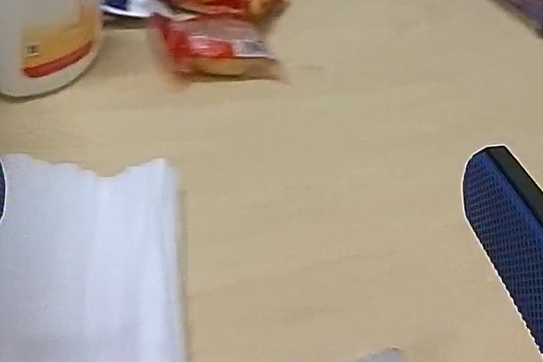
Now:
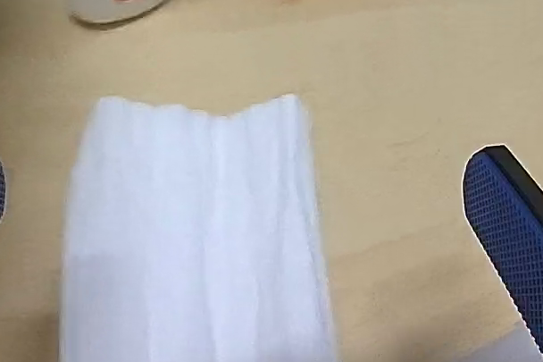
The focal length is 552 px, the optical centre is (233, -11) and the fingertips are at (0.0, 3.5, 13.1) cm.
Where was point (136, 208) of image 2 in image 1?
[31, 240]
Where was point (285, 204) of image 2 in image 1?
[148, 244]
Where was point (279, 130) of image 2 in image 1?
[149, 186]
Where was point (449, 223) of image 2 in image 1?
[309, 268]
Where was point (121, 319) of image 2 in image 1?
[11, 324]
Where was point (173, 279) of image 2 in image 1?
[56, 297]
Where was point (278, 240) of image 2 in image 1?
[140, 272]
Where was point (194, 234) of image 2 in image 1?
[76, 264]
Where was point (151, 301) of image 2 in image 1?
[37, 313]
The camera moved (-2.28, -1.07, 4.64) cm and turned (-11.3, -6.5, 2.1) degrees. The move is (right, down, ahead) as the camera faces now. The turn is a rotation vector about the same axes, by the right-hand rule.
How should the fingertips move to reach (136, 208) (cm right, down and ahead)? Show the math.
Same point in image 1: (31, 240)
Lens distortion: too large to triangulate
Depth by eye ~ 17.3 cm
Right of the camera ~ -3.3 cm
Down from the camera ~ 7.4 cm
Offset = (right, down, depth) - fingertips = (-3.3, 7.4, 17.3) - (0.0, 3.5, 13.1) = (-3.3, 3.9, 4.2) cm
Between the fingers? no
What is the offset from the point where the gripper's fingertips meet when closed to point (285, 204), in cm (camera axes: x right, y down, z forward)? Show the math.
Same point in image 1: (148, 244)
Lens distortion: too large to triangulate
Depth by eye ~ 17.0 cm
Right of the camera ~ 1.7 cm
Down from the camera ~ 7.0 cm
Offset = (right, down, depth) - fingertips = (1.7, 7.0, 17.0) - (0.0, 3.5, 13.1) = (1.7, 3.5, 3.9) cm
Between the fingers? no
